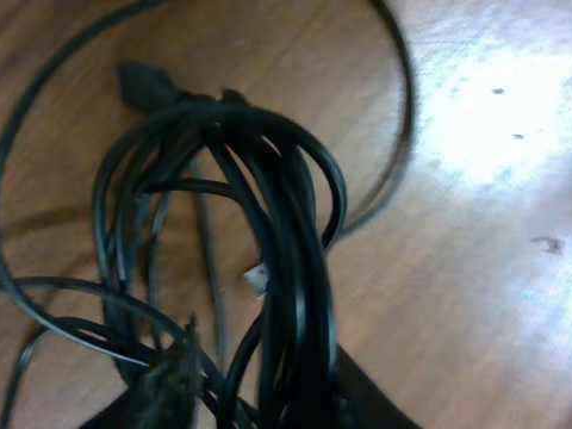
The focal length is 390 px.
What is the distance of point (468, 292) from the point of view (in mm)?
186

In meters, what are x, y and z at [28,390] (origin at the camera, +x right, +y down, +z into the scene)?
(-0.099, 0.067, 0.141)

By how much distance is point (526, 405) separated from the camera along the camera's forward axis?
202 millimetres

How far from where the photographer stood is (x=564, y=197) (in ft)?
0.640

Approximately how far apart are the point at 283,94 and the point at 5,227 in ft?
0.379

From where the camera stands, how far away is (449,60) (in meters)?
0.173

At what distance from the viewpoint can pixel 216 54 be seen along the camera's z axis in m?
0.147

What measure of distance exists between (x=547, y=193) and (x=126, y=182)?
19.2 centimetres

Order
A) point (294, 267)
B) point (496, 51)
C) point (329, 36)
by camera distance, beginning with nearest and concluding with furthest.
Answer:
point (294, 267) → point (329, 36) → point (496, 51)

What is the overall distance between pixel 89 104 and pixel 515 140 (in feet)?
0.606

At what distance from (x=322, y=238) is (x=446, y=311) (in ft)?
0.238

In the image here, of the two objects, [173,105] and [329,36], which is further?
[329,36]

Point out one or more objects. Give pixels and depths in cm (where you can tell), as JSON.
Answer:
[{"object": "cables", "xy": [293, 227]}, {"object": "small dark plug", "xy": [138, 84], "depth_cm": 14.1}]

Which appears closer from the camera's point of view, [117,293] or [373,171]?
[117,293]

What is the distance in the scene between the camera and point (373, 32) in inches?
6.40

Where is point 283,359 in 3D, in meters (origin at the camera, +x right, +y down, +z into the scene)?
(-0.001, 0.036, 0.096)

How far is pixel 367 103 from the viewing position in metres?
0.165

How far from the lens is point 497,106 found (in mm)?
181
